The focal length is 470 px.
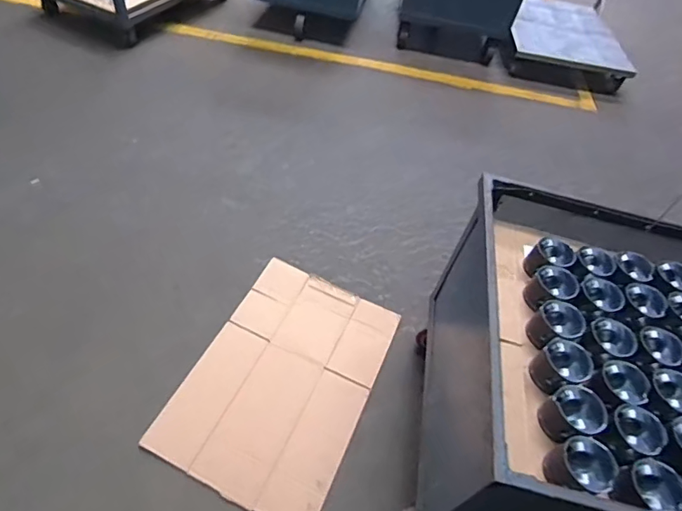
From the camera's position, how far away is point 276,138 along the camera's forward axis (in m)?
2.17

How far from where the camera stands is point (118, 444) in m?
1.21

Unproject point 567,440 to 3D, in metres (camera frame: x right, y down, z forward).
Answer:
(0.385, 0.317, 0.831)

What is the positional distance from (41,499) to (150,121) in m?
1.84

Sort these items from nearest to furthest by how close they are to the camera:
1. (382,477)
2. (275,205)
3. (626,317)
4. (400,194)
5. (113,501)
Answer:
1. (626,317)
2. (113,501)
3. (382,477)
4. (275,205)
5. (400,194)

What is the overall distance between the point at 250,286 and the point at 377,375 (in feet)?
1.76

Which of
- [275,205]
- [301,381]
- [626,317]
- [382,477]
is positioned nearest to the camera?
[626,317]

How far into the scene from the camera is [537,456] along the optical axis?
87.6cm

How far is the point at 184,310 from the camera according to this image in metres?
1.54

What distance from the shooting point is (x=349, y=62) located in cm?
268.8

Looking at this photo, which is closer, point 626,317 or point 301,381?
point 626,317

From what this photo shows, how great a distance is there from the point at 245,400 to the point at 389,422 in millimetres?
430

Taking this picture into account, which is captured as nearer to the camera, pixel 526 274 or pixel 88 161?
pixel 526 274

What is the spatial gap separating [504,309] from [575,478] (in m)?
0.36

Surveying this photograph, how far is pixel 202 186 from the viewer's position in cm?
198.4

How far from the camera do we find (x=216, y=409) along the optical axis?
1328 mm

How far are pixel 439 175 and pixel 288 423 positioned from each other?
137.0 centimetres

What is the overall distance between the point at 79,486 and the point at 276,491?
19.42 inches

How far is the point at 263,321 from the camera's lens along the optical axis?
154.4cm

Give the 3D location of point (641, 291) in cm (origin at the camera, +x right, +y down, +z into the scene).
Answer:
(65.9, 7.9, 107.7)

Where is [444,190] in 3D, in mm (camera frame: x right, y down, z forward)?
(476, -303, 2213)

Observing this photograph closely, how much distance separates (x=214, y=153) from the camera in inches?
84.75

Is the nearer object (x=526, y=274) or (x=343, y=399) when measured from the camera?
(x=526, y=274)
